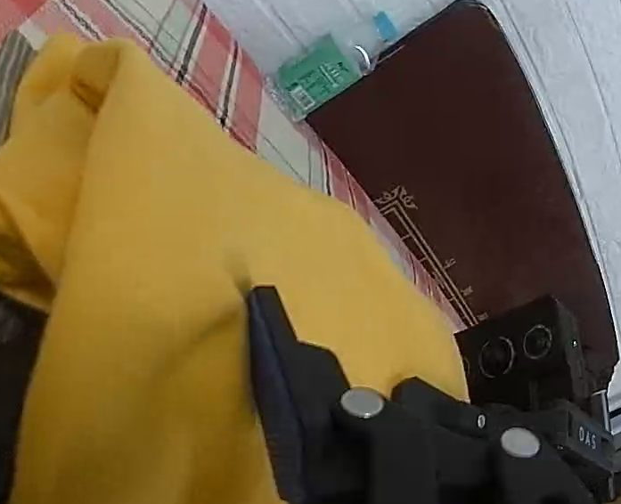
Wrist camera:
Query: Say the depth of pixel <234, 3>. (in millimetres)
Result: Roughly 544 mm.
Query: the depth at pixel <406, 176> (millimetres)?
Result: Roughly 693 mm.
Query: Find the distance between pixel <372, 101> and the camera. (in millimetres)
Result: Roughly 618 mm.
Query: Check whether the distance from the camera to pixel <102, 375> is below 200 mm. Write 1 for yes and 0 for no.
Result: 1
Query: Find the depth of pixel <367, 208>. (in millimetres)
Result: Roughly 665 mm.
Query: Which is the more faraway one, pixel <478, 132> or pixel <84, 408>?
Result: Pixel <478, 132>.
